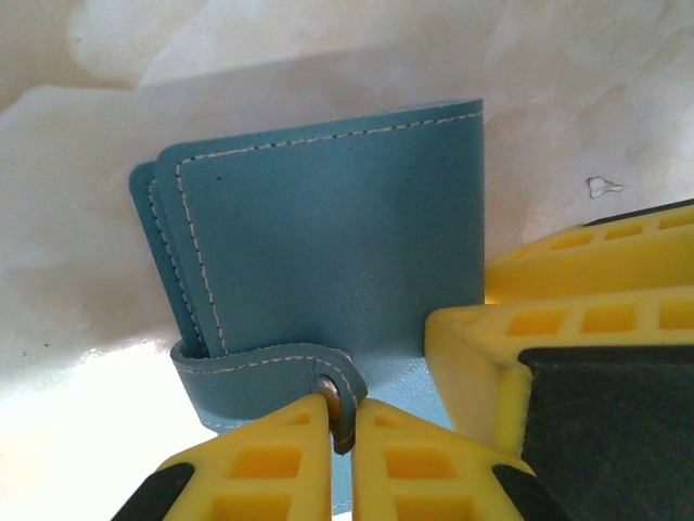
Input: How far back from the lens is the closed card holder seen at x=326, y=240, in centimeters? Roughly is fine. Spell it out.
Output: Nine centimetres.
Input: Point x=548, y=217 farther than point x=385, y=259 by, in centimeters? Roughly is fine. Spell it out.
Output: Four centimetres.
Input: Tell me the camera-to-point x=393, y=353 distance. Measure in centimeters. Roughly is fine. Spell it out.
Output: Ten centimetres.
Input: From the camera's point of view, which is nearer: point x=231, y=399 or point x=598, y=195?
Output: Point x=231, y=399.
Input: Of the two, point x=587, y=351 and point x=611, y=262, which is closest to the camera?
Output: Point x=587, y=351.
